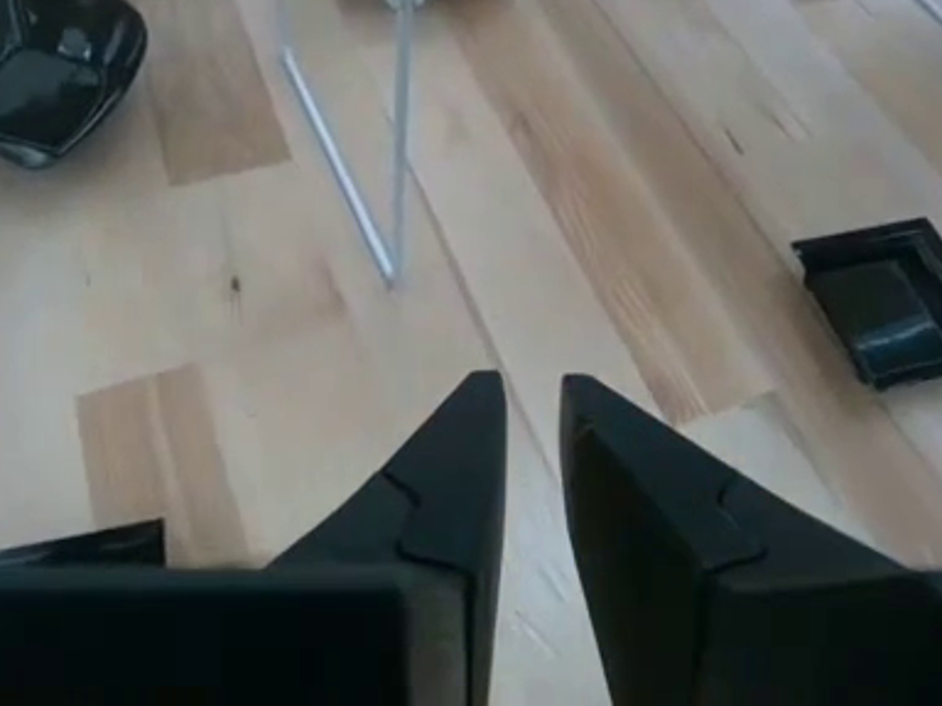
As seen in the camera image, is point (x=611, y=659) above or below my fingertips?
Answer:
Below
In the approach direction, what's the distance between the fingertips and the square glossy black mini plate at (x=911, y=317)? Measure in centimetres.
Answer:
17.0 centimetres
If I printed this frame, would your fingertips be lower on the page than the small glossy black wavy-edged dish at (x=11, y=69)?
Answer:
Yes
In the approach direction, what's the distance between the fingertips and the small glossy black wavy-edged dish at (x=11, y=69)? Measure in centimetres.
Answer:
21.2 centimetres
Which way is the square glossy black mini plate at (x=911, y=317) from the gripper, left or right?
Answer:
Right
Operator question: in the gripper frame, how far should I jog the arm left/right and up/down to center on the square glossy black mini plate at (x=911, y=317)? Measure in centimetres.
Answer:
Right 15.5 centimetres; down 6.3 centimetres
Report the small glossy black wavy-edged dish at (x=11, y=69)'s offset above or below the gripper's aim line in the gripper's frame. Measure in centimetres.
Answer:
Up 2.1 centimetres
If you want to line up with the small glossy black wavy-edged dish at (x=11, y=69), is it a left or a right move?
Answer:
Left
